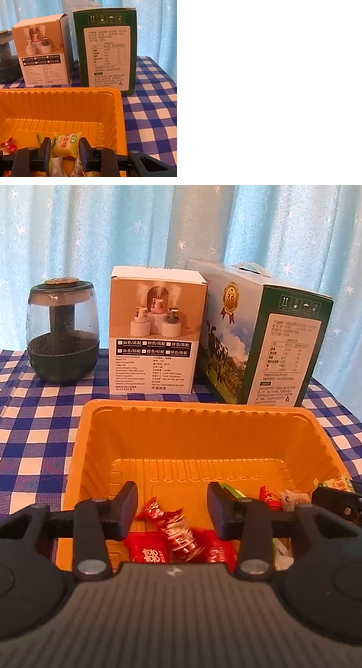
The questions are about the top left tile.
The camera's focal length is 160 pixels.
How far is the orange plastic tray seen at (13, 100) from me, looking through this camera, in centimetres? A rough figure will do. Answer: 31 cm
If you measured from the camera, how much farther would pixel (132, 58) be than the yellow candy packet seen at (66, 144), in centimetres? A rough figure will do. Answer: 20 cm
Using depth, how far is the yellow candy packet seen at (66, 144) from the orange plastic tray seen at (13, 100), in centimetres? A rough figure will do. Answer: 23 cm
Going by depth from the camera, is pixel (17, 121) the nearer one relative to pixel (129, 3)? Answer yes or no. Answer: yes
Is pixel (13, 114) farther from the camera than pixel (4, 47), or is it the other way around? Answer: pixel (4, 47)
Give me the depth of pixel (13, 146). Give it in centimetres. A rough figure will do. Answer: 25 cm
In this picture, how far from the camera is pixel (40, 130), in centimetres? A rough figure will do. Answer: 30 cm
